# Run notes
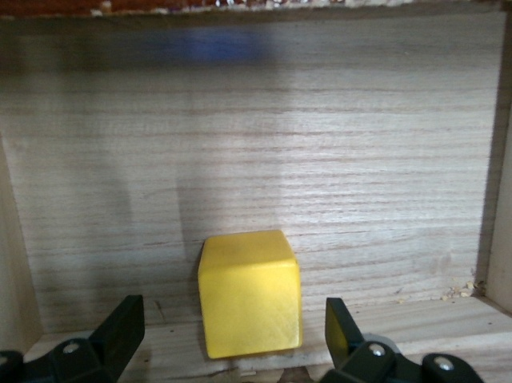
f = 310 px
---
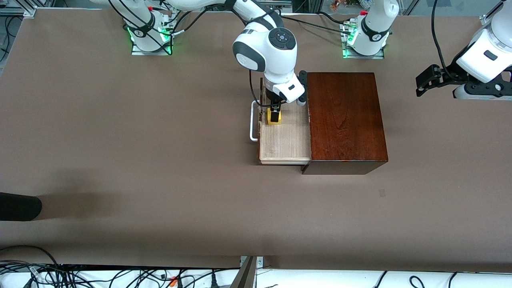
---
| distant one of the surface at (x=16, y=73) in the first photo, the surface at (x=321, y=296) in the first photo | The surface at (x=321, y=296) in the first photo. |
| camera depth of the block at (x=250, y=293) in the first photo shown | 14.8 centimeters. |
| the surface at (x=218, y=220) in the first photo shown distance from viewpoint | 18.9 centimeters. |
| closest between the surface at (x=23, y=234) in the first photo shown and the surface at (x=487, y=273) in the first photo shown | The surface at (x=23, y=234) in the first photo shown. |
